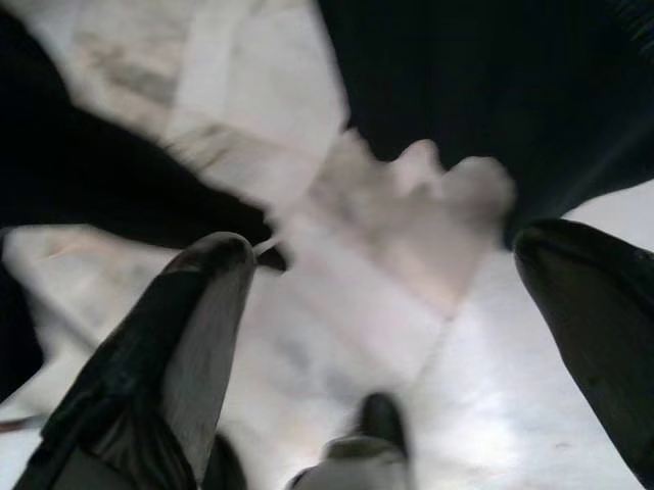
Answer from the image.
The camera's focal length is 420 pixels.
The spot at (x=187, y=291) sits 0.067 meters from the camera.
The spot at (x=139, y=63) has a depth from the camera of 0.894 meters.
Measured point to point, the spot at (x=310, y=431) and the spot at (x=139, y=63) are 0.829 meters apart.
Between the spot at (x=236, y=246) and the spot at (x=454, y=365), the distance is 0.583 meters.
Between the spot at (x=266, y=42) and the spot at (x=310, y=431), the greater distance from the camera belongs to the spot at (x=266, y=42).
